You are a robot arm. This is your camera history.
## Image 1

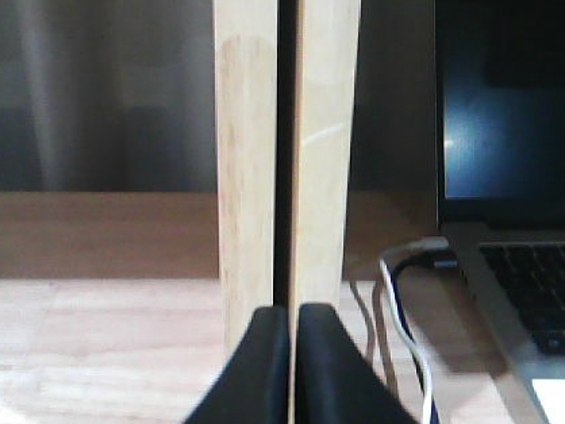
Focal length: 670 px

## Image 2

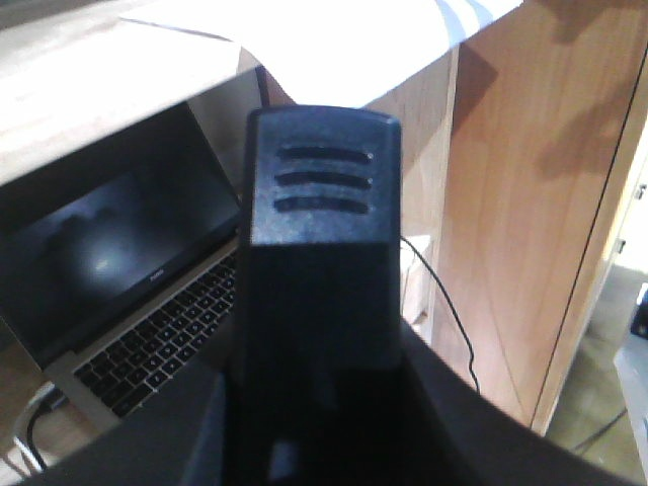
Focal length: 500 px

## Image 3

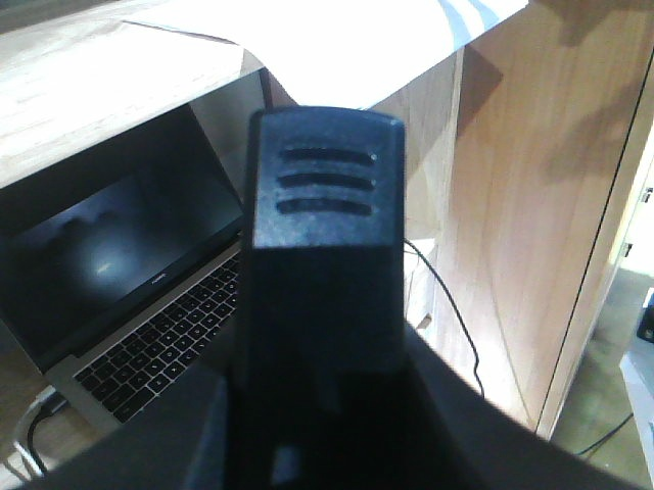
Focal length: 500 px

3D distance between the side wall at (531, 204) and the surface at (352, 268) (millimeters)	744
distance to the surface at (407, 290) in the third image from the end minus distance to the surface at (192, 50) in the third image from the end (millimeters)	-129
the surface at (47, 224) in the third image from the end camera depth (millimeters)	478
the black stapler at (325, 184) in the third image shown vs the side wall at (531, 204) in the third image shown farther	side wall
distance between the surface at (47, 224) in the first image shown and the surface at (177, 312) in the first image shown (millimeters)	144
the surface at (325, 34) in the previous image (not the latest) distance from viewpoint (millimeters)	351
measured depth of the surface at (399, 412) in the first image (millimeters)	84
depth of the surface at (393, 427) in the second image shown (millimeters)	72
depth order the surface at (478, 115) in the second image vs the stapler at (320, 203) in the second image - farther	surface at (478, 115) in the second image
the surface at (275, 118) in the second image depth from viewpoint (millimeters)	102
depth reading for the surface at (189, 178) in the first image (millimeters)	587
